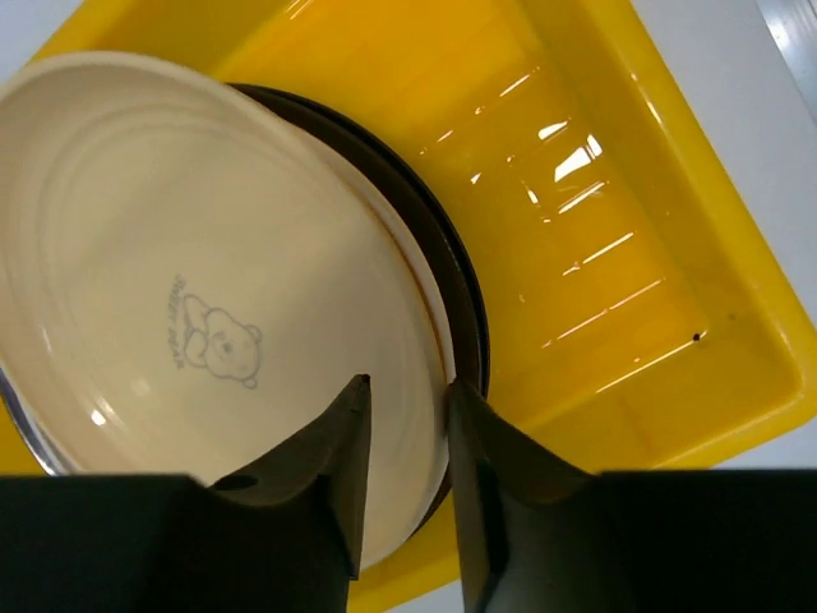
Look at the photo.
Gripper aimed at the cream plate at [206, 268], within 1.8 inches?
No.
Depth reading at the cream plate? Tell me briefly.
6.3 inches.
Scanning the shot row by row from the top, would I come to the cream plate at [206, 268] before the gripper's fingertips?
Yes.
